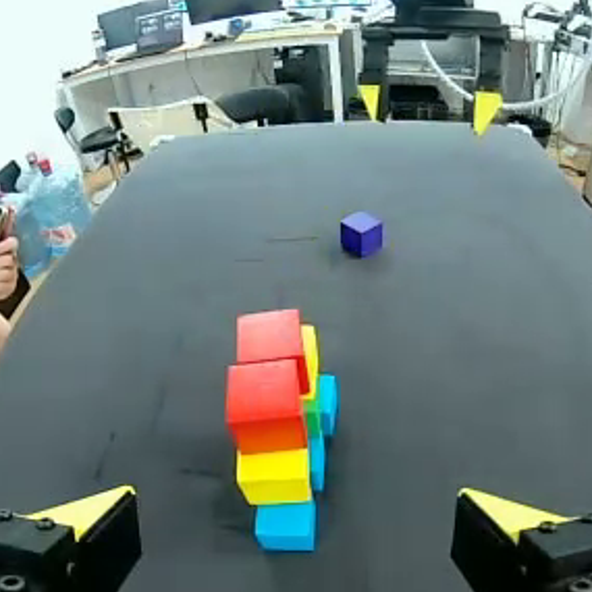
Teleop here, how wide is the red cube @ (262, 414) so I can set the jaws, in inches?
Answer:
1.2
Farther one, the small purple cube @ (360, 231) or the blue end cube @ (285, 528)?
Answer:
small purple cube
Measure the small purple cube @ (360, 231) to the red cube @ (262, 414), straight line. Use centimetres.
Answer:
27.5
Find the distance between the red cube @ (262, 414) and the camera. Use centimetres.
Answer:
17.6
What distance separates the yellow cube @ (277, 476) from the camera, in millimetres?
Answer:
185
